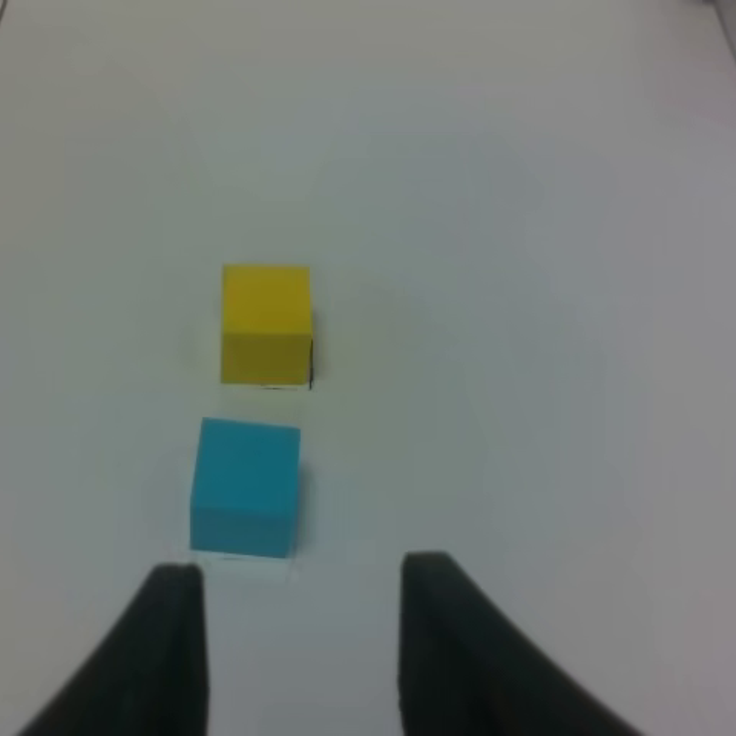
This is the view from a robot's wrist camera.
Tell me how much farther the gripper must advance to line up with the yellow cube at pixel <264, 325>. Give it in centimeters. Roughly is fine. 29 centimeters
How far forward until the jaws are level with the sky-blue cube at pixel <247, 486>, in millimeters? 220 millimeters
